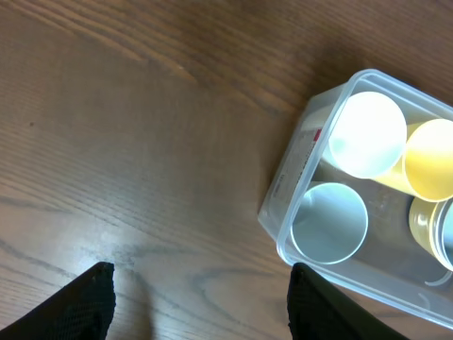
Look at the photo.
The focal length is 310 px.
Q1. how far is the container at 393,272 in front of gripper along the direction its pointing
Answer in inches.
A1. 9.0

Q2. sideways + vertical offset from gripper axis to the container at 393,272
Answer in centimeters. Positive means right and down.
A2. (+25.7, +22.2)

